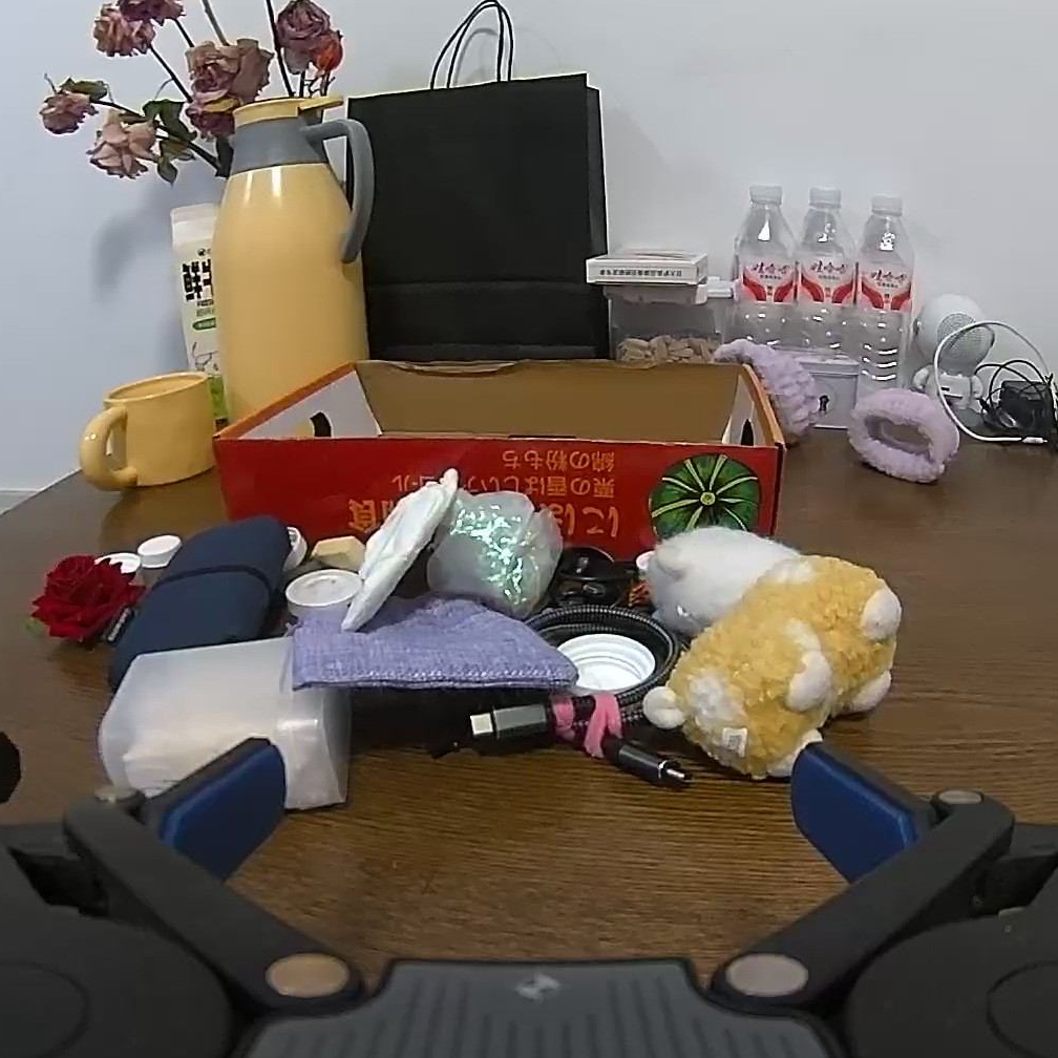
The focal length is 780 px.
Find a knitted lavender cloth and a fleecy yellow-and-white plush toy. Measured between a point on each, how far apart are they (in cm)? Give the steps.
Knitted lavender cloth: pixel (431, 640), depth ~ 27.2 cm
Fleecy yellow-and-white plush toy: pixel (792, 646), depth ~ 24.7 cm
Gap across the image ~ 12.1 cm
Depth gap = 27.2 - 24.7 = 2.5 cm
Total distance = sqrt(gap across the image**2 + depth gap**2) = sqrt(12.1**2 + 2.5**2) = 12.4 cm
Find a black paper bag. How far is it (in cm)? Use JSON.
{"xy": [484, 233], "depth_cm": 69.3}
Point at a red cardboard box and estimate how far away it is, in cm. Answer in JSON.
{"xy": [635, 456], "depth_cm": 39.1}
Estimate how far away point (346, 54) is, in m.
0.728
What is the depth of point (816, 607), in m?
0.267
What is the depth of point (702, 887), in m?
0.218
